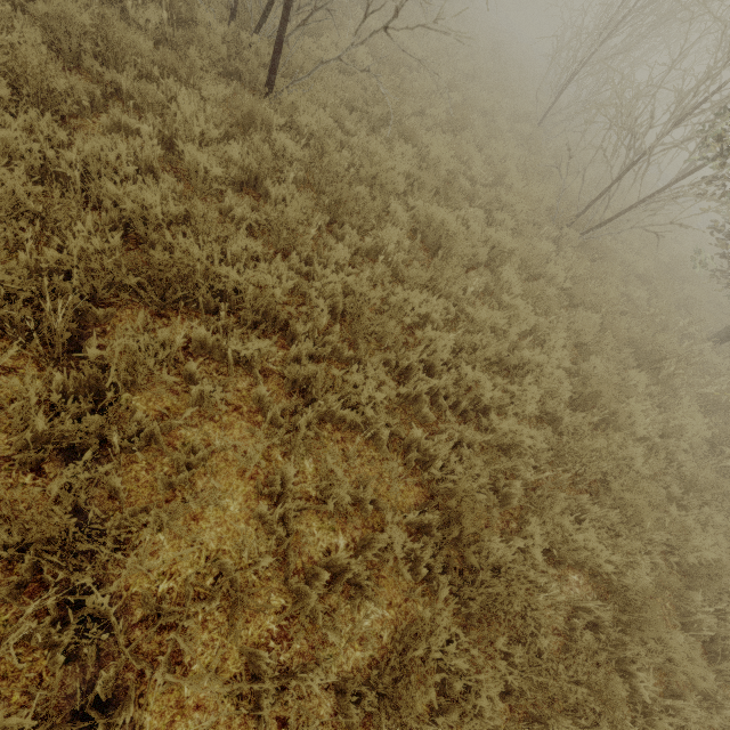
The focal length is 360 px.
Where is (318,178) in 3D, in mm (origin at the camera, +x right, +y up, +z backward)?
(-692, 2794, -5469)

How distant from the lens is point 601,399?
5473 mm

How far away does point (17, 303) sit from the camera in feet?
8.69

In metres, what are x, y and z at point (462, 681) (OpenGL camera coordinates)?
(0.68, -2.22, -2.56)

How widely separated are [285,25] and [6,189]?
14.9 ft

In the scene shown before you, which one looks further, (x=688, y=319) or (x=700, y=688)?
(x=688, y=319)

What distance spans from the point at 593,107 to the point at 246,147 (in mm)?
6281

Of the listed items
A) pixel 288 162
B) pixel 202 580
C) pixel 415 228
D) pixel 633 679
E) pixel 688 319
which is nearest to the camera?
pixel 202 580

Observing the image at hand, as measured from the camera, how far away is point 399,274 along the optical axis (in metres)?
5.18

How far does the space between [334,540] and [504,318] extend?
13.2 feet

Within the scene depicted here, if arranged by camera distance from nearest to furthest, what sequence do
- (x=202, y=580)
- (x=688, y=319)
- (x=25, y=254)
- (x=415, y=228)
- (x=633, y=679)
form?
(x=202, y=580) < (x=25, y=254) < (x=633, y=679) < (x=415, y=228) < (x=688, y=319)

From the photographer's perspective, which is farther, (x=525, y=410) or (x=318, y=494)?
(x=525, y=410)

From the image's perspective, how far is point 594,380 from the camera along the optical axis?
5.18m

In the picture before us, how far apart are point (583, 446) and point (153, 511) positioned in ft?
15.0

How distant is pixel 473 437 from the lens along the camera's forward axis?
3902mm

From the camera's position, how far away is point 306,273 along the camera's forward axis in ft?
14.8

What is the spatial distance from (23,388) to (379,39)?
1163cm

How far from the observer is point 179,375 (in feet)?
10.5

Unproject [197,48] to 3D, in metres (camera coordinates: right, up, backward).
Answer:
(-2.36, 4.47, -5.15)

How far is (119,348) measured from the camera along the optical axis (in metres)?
2.50

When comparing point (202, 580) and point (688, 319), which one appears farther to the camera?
point (688, 319)

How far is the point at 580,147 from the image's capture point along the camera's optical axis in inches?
581

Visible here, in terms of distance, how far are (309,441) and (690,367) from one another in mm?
7904
